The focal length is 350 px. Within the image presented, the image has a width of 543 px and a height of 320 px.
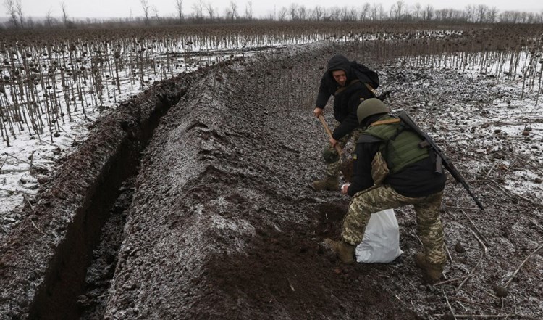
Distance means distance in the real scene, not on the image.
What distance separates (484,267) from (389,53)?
1503cm

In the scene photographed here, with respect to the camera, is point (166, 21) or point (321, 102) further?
point (166, 21)

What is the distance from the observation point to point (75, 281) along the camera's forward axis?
3.61 meters

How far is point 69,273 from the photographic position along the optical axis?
3.61 m

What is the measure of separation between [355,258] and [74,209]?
10.7ft

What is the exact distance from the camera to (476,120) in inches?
282

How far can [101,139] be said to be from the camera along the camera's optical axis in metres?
5.57

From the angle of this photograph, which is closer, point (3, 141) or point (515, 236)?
point (515, 236)

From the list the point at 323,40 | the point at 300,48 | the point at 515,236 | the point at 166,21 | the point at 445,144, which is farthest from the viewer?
the point at 166,21

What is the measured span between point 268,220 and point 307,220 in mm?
477

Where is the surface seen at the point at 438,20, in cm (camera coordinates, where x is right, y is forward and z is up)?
(2388, 4969, 1990)

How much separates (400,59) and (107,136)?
515 inches

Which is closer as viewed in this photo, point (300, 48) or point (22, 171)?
point (22, 171)

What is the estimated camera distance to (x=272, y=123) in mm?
7137

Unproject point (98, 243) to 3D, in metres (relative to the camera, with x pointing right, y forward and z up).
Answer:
(-2.12, 4.24, -1.02)

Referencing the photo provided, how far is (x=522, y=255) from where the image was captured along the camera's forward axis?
3.51 metres

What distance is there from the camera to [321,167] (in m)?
5.45

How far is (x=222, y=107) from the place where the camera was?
6.86m

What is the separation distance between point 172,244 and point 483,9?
8665 centimetres

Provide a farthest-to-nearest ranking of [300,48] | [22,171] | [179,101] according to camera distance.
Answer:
[300,48], [179,101], [22,171]

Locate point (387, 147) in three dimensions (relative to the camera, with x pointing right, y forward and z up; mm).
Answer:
(898, 2682, 95)

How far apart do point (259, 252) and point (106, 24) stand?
51086 millimetres

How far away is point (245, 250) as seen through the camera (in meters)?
3.01
